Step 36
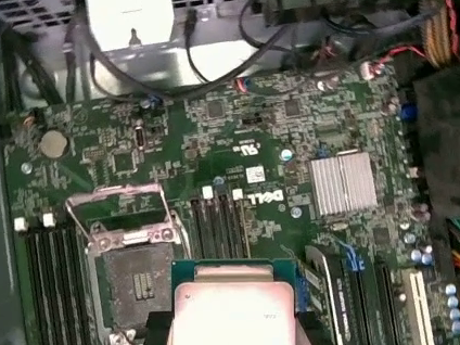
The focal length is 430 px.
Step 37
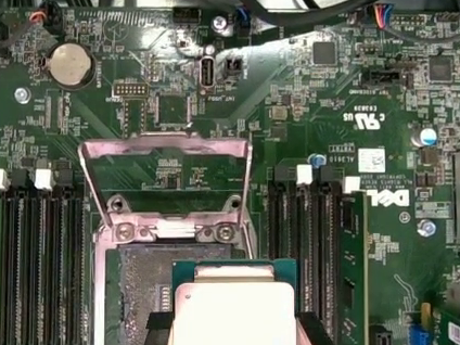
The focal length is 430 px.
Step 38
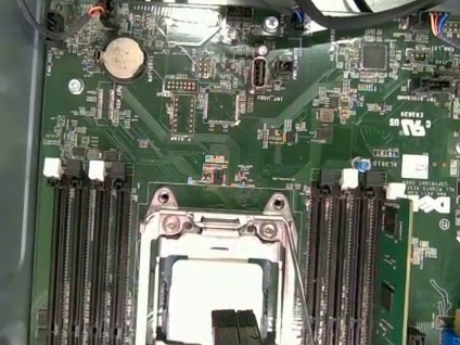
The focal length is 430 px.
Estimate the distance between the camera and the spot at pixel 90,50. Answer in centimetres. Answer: 20.7 centimeters
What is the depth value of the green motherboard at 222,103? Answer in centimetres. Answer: 21.0 centimeters
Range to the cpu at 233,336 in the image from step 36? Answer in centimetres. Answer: 15.2 centimeters
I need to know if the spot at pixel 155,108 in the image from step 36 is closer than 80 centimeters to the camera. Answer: yes
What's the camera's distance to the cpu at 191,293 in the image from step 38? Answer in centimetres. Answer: 20.3 centimeters
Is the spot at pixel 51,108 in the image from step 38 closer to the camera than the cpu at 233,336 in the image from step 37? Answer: no
